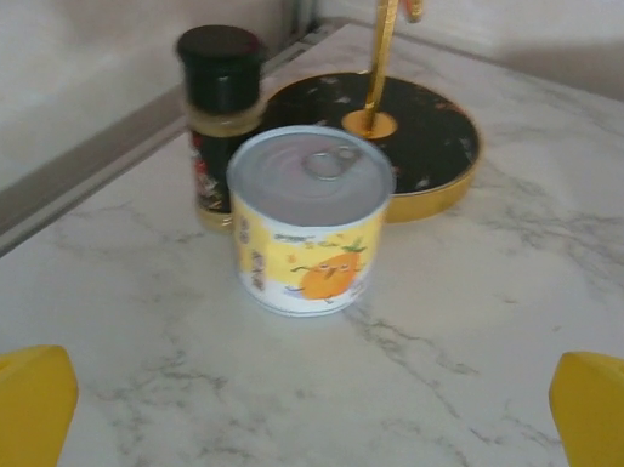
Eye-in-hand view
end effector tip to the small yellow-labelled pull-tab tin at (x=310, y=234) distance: 106 millimetres
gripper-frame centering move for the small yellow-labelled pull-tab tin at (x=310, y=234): left by 2 millimetres, then down by 28 millimetres
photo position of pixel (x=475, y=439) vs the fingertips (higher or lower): lower
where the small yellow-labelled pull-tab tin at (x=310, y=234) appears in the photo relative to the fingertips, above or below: above
